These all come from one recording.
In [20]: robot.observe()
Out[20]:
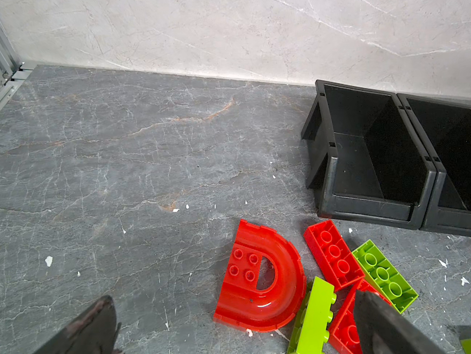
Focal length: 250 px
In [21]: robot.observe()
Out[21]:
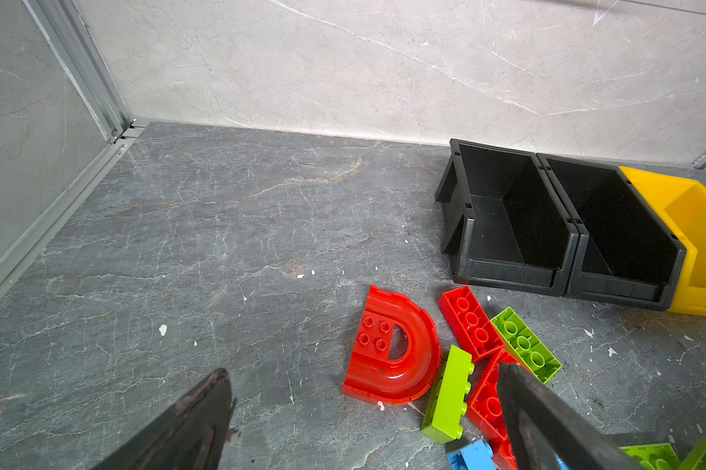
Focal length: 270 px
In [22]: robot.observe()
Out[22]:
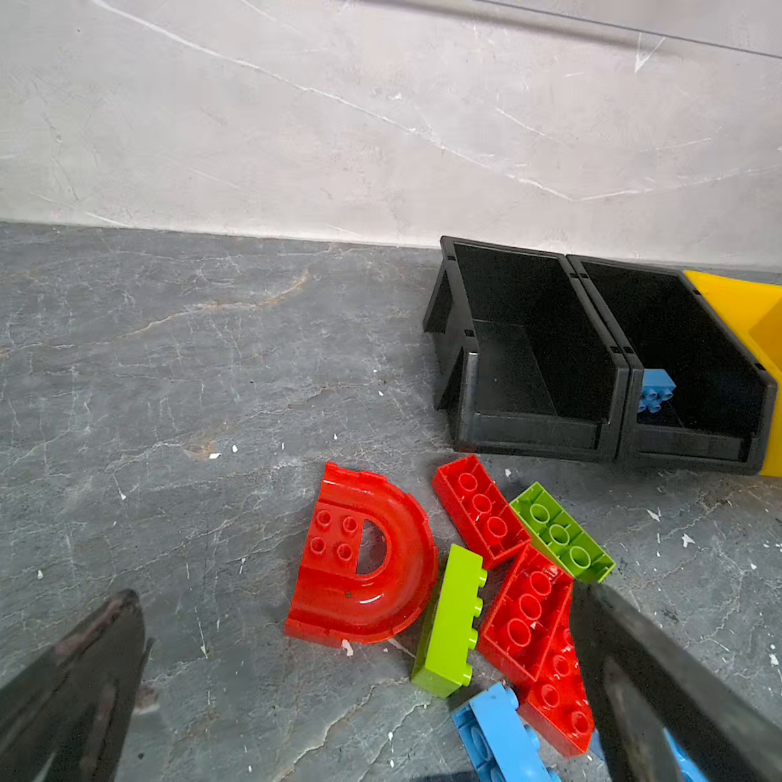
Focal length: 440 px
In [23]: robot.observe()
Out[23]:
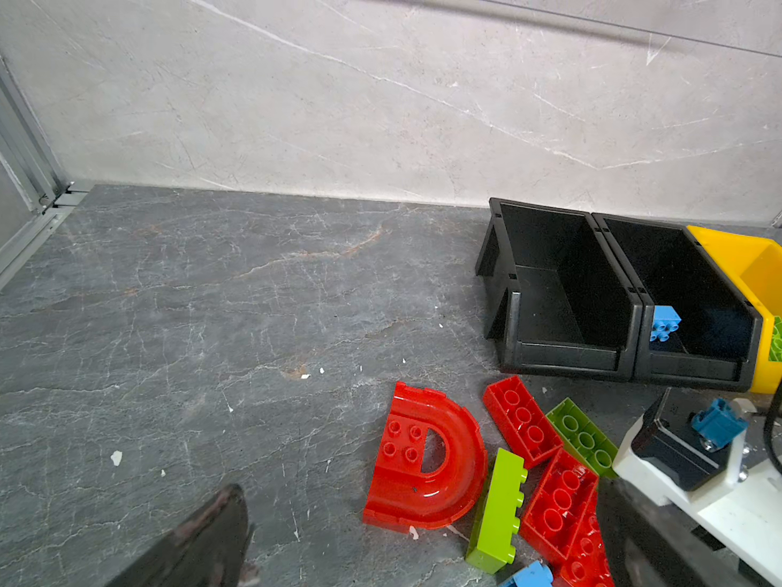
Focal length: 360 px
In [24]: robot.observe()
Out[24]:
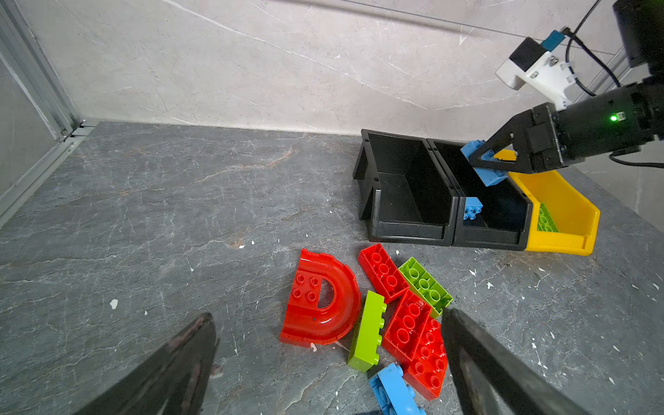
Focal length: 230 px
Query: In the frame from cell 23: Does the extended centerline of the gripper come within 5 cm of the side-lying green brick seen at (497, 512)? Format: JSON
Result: {"answer": false}
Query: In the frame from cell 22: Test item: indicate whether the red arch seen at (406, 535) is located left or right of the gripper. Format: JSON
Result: {"answer": "right"}
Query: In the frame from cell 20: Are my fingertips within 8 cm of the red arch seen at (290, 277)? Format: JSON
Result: {"answer": false}
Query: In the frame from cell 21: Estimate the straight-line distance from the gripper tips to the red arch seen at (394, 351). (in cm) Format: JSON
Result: {"answer_cm": 18}
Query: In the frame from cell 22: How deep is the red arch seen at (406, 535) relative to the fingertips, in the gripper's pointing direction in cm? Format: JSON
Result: {"answer_cm": 14}
